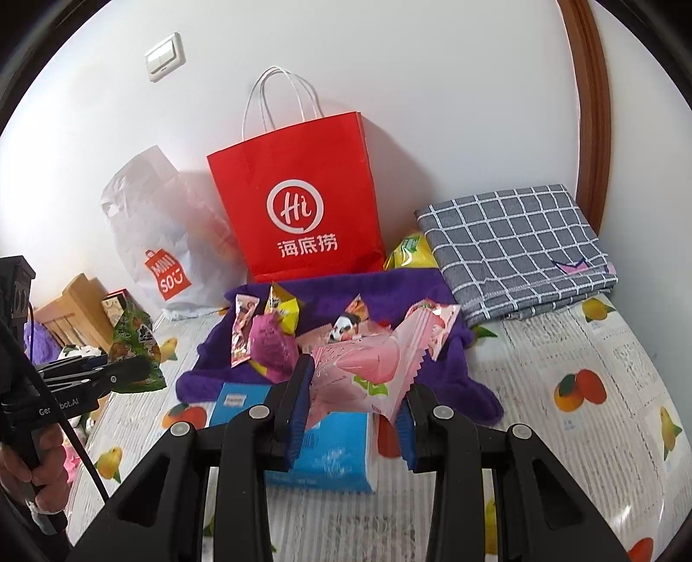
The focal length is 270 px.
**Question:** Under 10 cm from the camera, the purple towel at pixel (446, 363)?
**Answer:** No.

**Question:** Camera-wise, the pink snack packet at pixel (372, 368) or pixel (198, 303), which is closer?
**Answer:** That would be the pink snack packet at pixel (372, 368).

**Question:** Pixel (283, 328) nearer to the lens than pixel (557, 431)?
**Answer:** No.

